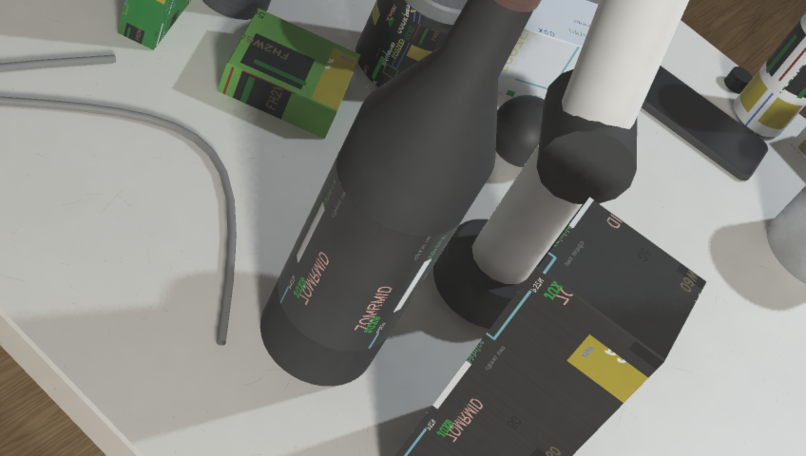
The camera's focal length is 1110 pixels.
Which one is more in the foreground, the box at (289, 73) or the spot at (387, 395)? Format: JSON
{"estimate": "spot at (387, 395)"}

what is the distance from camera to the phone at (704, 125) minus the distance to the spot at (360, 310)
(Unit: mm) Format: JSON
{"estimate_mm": 382}

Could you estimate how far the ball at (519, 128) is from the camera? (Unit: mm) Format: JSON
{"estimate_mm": 839}

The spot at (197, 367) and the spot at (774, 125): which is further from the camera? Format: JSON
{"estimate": "spot at (774, 125)"}

